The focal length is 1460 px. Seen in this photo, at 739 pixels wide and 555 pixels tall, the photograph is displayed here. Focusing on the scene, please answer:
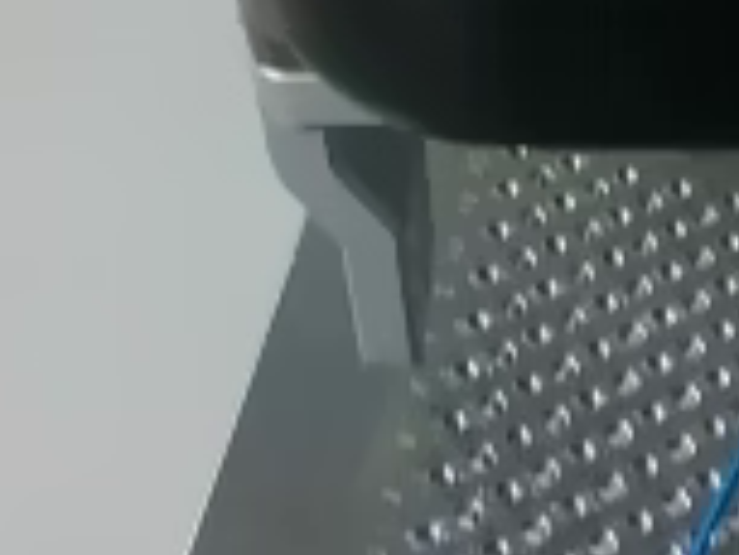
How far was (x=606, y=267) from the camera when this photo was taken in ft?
1.60

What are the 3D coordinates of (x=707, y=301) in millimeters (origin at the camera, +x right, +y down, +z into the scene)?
(113, 8, 485)

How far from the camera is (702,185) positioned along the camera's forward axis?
51.6 centimetres

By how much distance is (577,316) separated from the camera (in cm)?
47.5

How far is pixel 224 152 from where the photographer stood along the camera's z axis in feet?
1.72

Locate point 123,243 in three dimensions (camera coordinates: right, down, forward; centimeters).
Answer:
(-7.9, -1.1, 49.3)

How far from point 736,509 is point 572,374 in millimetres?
66

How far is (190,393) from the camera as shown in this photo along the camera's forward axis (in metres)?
0.46

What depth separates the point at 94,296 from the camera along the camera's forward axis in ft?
1.56

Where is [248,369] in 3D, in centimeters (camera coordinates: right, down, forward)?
(-3.7, 2.8, 46.4)

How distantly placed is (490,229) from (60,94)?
0.530 feet

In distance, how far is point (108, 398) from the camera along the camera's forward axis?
17.77 inches

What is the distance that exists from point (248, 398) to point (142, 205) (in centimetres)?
9.5

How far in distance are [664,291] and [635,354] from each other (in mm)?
30

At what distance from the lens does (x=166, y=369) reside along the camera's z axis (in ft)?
1.51

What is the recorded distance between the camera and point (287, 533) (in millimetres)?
416
